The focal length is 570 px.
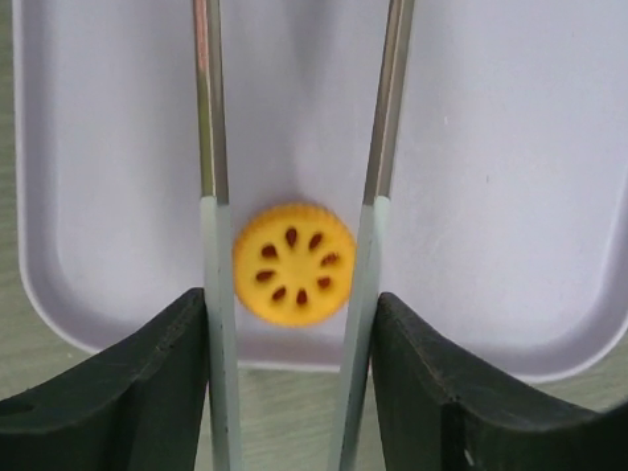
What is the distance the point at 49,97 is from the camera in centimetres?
18.4

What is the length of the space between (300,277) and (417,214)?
0.158ft

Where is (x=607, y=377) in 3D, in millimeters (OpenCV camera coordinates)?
(122, 59, 239)

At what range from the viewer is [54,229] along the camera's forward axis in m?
0.195

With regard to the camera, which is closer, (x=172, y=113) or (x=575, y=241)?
(x=172, y=113)

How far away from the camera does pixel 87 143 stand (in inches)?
7.47

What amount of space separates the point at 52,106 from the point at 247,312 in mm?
97

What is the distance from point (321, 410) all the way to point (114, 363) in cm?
14.9

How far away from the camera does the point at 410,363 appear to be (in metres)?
0.096

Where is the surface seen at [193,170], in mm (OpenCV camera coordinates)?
(-42, -23, 196)

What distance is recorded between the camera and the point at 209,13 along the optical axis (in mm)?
180

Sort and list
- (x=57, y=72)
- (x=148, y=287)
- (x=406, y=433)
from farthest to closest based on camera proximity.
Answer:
(x=148, y=287), (x=57, y=72), (x=406, y=433)

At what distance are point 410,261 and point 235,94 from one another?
0.087m

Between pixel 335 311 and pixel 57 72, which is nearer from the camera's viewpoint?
pixel 57 72

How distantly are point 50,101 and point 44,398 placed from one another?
0.134 meters

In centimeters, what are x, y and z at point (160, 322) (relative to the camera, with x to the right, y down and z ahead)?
(-3.2, 1.8, 11.8)

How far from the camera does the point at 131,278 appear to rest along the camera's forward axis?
0.204 metres

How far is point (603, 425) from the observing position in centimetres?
4.1

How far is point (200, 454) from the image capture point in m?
0.229

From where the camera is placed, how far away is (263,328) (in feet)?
0.699

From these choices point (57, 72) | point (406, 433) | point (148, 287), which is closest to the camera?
point (406, 433)

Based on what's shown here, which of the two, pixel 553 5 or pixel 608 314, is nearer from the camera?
pixel 553 5

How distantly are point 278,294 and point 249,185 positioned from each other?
4.0 centimetres
